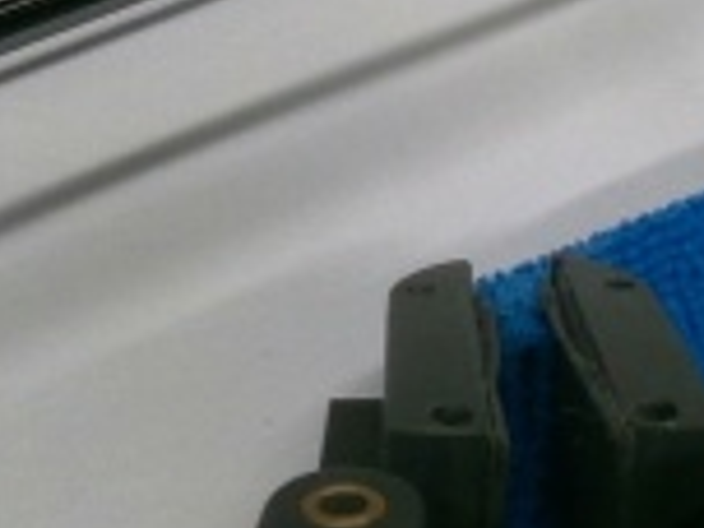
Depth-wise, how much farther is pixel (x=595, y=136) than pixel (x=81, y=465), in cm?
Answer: Seen from the camera, pixel (x=595, y=136) lies further off than pixel (x=81, y=465) by about 2.2 centimeters.
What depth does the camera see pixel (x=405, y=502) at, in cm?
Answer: The camera sees pixel (x=405, y=502) at a depth of 6.9 centimeters.
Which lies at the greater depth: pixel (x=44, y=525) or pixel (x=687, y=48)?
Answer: Of pixel (x=44, y=525) and pixel (x=687, y=48), the more distant from the viewpoint is pixel (x=687, y=48).
